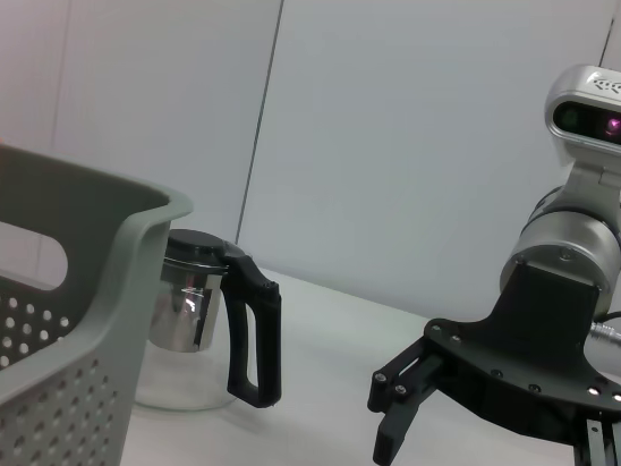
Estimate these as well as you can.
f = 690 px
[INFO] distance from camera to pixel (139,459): 17.5 inches
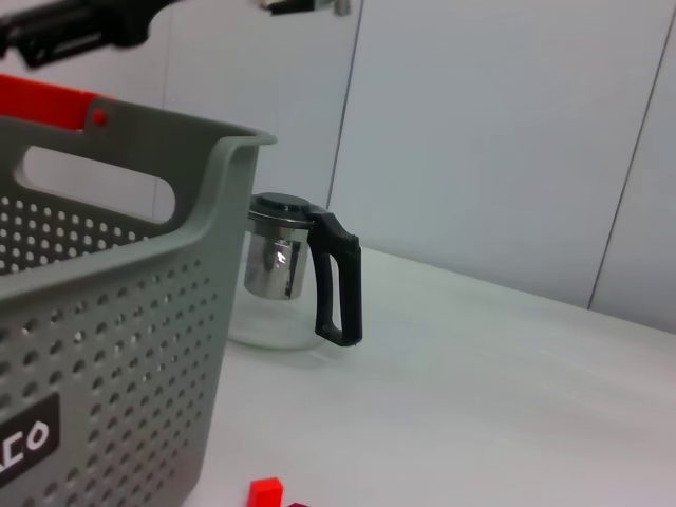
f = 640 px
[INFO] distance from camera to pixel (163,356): 10.4 inches
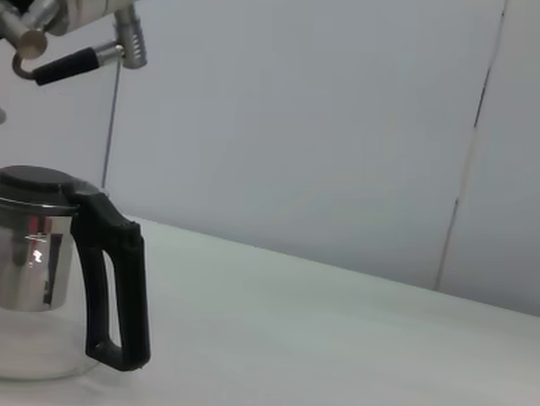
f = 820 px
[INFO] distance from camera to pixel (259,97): 35.2 inches
